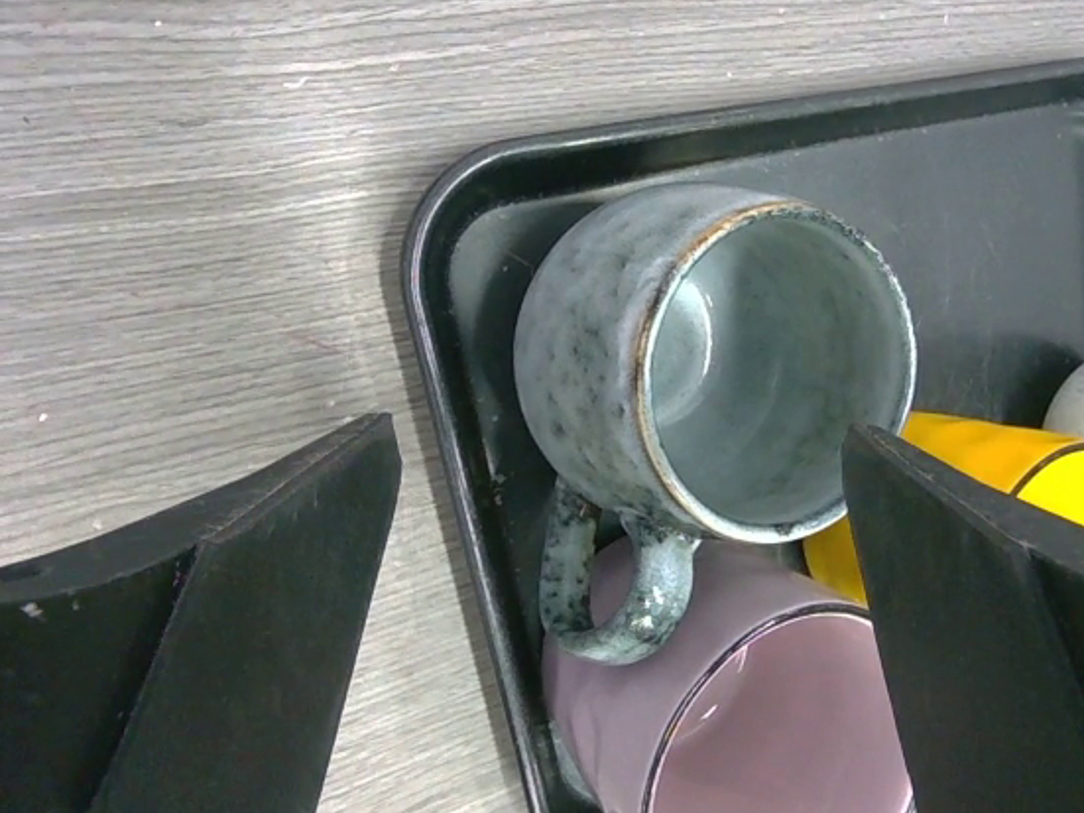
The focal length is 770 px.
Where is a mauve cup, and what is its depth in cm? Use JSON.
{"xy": [758, 715], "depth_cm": 24.2}
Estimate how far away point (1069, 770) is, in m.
0.075
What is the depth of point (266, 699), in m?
0.095
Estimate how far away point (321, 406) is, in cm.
21.6
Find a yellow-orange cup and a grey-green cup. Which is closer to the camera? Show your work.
Yellow-orange cup: pixel (1077, 479), depth ≈ 22.8 cm
Grey-green cup: pixel (711, 331), depth ≈ 25.4 cm
Comparison: 22.8 < 25.4
Closer to the camera: yellow-orange cup
